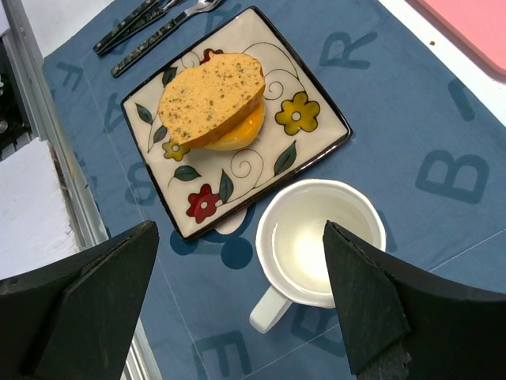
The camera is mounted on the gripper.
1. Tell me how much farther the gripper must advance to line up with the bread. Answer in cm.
17.8 cm
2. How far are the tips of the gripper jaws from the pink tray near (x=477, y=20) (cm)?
34.4 cm
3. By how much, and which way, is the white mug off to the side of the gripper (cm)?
Right: 3.3 cm
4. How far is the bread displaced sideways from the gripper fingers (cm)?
Left: 3.5 cm
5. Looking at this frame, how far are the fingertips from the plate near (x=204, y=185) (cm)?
20.4 cm
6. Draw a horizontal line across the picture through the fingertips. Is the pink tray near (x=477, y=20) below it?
No
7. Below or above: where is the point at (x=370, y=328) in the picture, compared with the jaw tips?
Below
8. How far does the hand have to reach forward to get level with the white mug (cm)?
2.8 cm
